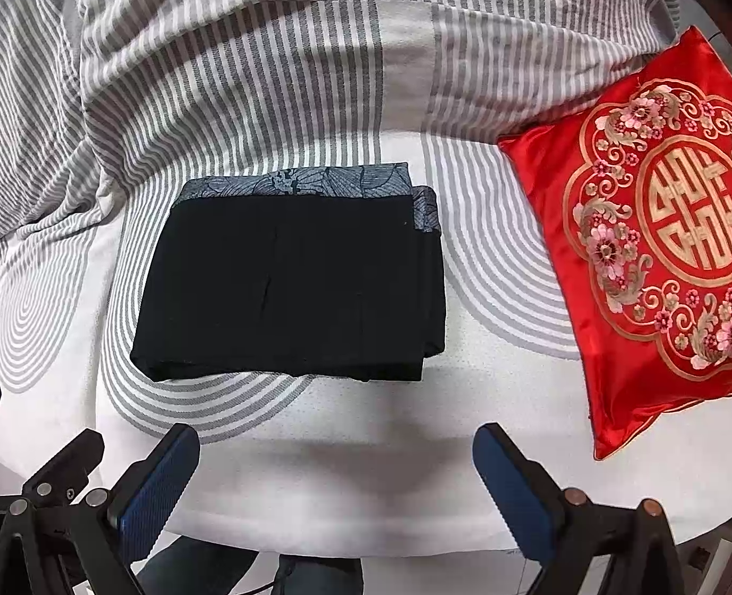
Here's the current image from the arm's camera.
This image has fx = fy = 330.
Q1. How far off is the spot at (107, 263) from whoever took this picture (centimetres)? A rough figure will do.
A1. Estimated at 38 cm.

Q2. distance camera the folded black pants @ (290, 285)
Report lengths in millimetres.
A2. The folded black pants @ (290, 285) sits about 255 mm away.

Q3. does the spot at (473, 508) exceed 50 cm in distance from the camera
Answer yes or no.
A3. No

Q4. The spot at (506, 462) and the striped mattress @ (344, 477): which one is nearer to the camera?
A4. That would be the spot at (506, 462).

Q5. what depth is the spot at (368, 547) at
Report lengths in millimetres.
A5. About 252 mm from the camera.

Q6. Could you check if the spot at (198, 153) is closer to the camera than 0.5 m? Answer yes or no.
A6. Yes

